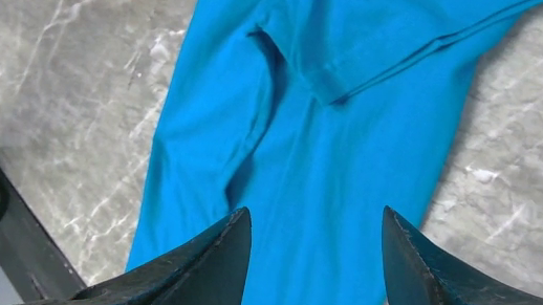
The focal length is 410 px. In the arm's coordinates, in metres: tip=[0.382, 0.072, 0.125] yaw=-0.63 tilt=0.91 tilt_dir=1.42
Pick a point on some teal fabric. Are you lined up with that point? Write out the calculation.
Teal fabric: at (338, 38)
Going straight down, the gripper lands at: (416, 184)
Offset right in the image ~ -0.051 m
Offset up in the image ~ 0.088 m
Image right, in the arm's axes = (cos(yaw), sin(yaw)) = (cos(-0.63), sin(-0.63)) = (0.808, -0.589)
Image up, in the arm's axes = (-sin(yaw), cos(yaw)) = (0.589, 0.808)
Move = offset right * image right + offset up * image up = -0.051 * (0.808, -0.589) + 0.088 * (0.589, 0.808) = (0.011, 0.101) m
New position = tip + move = (0.382, 0.072) + (0.011, 0.101) = (0.393, 0.173) m
Distance to move = sqrt(0.011**2 + 0.101**2) = 0.102 m
Lined up (within 0.02 m)? 0.102 >= 0.02, so no
